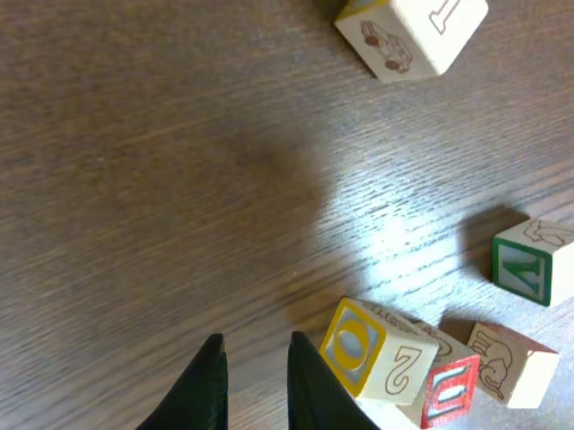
How far from the camera would you say the point at (404, 240) is?
A: 0.37 m
B: 0.26 m
C: 0.13 m
D: 0.18 m
D
What is the Euclidean distance between the point at (40, 350) and the point at (416, 293)?
A: 0.07 m
B: 0.16 m
B
Depth-wise, the point at (10, 387) or the point at (280, 367): which comes first?
A: the point at (10, 387)
B: the point at (280, 367)
A
What depth does the camera see the point at (416, 293) at?
A: 0.54 m
B: 0.11 m
C: 0.19 m
D: 0.32 m
C
From the camera, how far is the point at (223, 313)?
A: 0.15 m
B: 0.10 m
C: 0.22 m
A
